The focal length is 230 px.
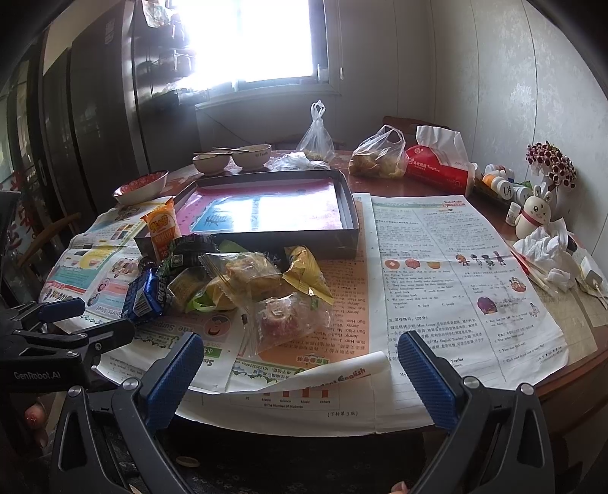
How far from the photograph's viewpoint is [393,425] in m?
0.129

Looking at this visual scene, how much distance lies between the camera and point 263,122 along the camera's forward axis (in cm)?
124.4

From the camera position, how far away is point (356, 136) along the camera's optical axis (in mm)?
1260

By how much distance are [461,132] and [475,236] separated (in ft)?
3.423

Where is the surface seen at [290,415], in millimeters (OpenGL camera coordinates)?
(-8, -106, -142)

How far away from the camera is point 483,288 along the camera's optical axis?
0.720 feet

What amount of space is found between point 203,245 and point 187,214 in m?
0.200

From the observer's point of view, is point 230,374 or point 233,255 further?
point 233,255

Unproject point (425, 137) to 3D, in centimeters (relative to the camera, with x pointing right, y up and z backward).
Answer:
(30.9, 31.9, -45.6)

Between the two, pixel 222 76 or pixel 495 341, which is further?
pixel 222 76

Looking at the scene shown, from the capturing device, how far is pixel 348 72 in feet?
3.303

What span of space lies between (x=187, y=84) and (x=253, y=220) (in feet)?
3.981

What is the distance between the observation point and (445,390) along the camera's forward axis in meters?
0.061

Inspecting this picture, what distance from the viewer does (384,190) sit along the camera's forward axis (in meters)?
0.449

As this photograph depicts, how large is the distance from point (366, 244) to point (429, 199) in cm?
21.9

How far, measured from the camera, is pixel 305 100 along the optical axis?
3.758ft

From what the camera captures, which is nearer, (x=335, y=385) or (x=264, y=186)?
(x=335, y=385)
